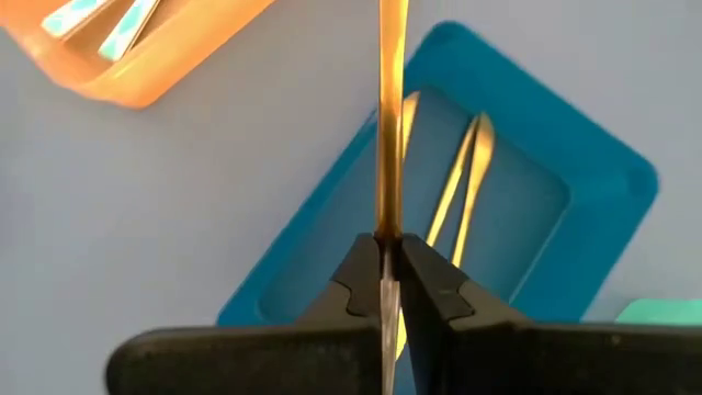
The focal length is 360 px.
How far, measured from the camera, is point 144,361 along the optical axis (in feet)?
0.12

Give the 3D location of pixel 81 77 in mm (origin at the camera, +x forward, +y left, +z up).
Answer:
(232, 176, 77)

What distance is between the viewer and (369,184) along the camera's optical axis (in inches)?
11.31

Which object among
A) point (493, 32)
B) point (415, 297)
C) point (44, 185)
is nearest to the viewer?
point (415, 297)

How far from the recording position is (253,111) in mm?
288

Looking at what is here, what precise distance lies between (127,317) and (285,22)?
0.27 meters

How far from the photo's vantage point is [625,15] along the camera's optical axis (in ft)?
1.07

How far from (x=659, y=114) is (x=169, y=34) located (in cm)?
41.2

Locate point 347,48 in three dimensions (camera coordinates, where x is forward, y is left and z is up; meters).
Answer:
(0.300, 0.001, 0.123)

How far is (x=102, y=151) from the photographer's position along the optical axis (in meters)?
0.28

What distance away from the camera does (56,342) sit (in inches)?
10.23

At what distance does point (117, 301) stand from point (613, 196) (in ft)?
1.25

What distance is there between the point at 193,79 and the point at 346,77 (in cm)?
12.4

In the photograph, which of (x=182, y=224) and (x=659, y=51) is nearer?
(x=182, y=224)

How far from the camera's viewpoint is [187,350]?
1.38 inches

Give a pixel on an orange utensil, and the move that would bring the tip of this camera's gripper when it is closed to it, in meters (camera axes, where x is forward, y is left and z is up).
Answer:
(388, 131), offset (-0.010, -0.001, 0.036)

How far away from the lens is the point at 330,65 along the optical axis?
11.71 inches

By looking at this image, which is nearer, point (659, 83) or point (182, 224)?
point (182, 224)
